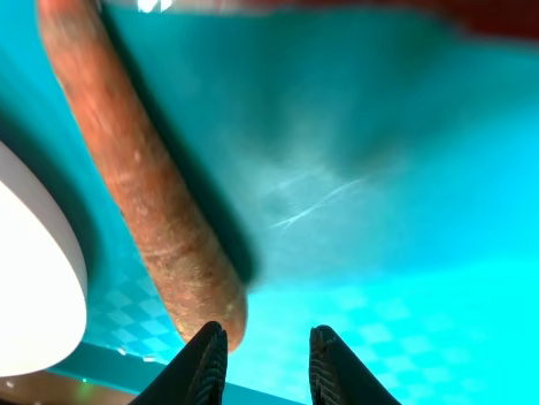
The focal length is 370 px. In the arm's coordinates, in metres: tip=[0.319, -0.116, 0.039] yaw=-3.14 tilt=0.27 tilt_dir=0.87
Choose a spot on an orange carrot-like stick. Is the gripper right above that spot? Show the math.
Orange carrot-like stick: pixel (197, 282)
Spot straight below the gripper: (289, 230)
Error right in the picture ≈ -0.026 m
Error up in the picture ≈ -0.007 m
Picture right, in the arm's axes = (cos(yaw), sin(yaw)) = (cos(-3.14), sin(-3.14)) = (-1.000, -0.002)
Picture up, in the arm's axes = (-sin(yaw), cos(yaw)) = (0.002, -1.000)
Move = error right · picture right + error up · picture up = -0.026 · (-1.000, -0.002) + (-0.007) · (0.002, -1.000) = (0.026, 0.007) m
Goal = tip + move = (0.319, -0.116) + (0.026, 0.007) = (0.345, -0.109) m
Length of the move = √(0.026² + 0.007²) = 0.027 m
Lined up (within 0.02 m)? 0.027 ≥ 0.02, so no
